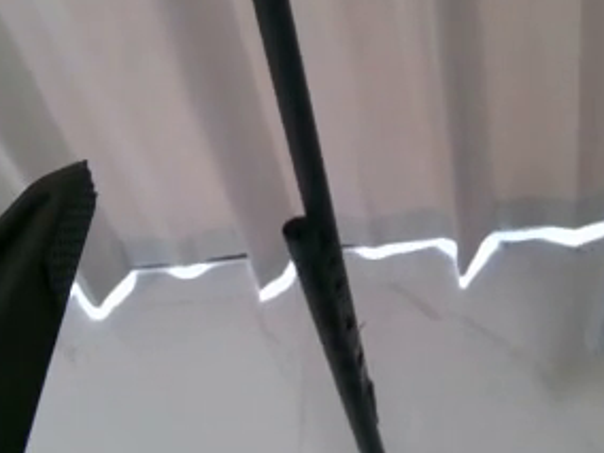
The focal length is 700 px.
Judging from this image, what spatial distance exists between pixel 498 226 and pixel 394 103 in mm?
360

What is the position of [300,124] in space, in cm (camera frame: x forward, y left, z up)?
(44.7, 0.0, 6.7)

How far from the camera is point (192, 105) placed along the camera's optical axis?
1152 millimetres

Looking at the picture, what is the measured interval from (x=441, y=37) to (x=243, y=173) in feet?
1.43

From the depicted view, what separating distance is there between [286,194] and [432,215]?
0.989ft

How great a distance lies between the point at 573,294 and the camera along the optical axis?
1268 millimetres

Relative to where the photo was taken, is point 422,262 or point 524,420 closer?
point 524,420

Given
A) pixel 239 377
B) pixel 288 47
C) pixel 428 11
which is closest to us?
pixel 288 47

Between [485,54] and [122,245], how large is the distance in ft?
2.82

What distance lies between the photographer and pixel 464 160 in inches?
48.77

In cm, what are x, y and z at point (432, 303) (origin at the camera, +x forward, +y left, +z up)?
(132.6, -25.2, -14.7)

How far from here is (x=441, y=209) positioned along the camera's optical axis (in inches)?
53.78

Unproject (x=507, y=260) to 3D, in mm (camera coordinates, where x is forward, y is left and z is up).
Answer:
(1341, -401, -66)

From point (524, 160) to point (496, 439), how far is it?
0.51 meters

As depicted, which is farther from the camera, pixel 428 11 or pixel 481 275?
pixel 481 275

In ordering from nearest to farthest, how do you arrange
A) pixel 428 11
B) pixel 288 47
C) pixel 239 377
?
pixel 288 47
pixel 428 11
pixel 239 377

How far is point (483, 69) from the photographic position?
1.15 m

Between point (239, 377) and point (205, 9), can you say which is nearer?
point (205, 9)

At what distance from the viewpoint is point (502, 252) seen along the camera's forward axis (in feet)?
4.45

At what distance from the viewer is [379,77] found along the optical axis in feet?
3.92

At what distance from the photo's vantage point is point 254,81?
1226mm

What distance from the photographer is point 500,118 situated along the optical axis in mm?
1224

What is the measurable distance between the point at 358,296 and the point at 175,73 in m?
0.56
